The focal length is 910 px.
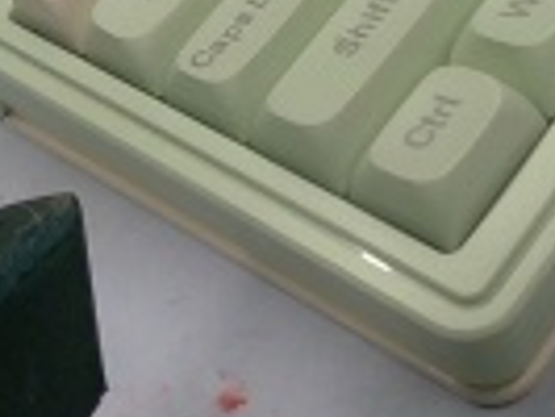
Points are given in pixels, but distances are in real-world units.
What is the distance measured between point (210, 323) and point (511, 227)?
57 millimetres

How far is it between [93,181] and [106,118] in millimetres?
32

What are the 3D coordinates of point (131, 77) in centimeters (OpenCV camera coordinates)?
(-2.2, -2.0, 14.9)

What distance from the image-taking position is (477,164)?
11.4cm

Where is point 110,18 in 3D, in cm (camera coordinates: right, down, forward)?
(-2.5, -2.9, 14.8)

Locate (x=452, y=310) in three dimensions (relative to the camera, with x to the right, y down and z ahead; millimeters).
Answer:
(22, 13, 112)

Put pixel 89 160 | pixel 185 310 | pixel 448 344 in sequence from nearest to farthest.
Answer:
1. pixel 448 344
2. pixel 185 310
3. pixel 89 160

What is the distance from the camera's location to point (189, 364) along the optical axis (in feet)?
0.48

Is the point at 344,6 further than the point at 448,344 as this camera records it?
Yes

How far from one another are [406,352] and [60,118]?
7.5 cm

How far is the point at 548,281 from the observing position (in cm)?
11.2

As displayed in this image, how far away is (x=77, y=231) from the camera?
0.10 metres

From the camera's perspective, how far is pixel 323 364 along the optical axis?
0.452 ft

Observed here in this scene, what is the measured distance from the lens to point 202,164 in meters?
0.14

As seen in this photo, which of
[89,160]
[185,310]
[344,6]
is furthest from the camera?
[89,160]

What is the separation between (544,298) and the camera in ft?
0.37

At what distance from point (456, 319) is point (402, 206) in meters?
0.02

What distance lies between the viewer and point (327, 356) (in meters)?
0.14

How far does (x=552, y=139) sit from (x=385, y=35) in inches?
1.08

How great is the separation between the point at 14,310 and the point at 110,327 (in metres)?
0.07

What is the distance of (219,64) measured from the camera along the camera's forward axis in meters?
0.14

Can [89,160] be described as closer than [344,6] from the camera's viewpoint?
No
